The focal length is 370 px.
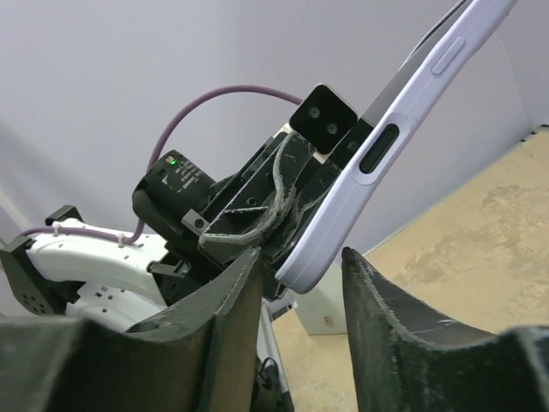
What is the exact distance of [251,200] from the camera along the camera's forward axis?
0.767 feet

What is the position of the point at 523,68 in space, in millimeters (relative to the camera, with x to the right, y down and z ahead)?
(523, -290, 737)

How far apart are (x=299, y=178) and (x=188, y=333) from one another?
16.8 cm

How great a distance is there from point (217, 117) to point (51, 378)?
0.73 m

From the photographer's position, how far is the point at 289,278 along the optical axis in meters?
0.12

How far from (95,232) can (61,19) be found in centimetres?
50.0

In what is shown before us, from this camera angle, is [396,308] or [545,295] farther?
[545,295]

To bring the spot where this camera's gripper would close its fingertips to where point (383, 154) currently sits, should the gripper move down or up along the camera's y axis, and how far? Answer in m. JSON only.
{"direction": "up", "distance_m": 0.045}

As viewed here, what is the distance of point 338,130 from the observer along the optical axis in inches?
11.14

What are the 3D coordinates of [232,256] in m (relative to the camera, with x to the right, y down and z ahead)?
(-0.022, 0.027, 0.201)

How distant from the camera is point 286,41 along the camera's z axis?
70.4 centimetres

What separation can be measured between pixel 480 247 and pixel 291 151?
19.08 inches

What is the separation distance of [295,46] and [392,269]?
45.9 centimetres

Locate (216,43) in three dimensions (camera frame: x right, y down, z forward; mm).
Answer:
(-107, -304, 710)

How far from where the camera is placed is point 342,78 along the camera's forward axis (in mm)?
727

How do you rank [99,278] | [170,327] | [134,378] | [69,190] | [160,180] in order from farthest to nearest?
[69,190]
[99,278]
[160,180]
[170,327]
[134,378]

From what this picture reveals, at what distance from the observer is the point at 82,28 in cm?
71.2

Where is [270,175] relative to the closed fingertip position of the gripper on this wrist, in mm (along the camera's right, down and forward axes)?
(-13, -48, 94)

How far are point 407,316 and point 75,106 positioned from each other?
81.8 cm

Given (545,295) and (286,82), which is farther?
(286,82)

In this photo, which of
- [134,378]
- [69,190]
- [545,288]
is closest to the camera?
[134,378]

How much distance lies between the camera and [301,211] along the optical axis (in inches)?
6.97

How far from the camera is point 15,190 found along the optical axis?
80.2 cm

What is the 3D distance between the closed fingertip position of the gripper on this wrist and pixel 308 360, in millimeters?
523

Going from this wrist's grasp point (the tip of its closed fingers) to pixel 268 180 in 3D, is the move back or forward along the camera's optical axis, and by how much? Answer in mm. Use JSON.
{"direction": "forward", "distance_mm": 95}

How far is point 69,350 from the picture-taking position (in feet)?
0.12
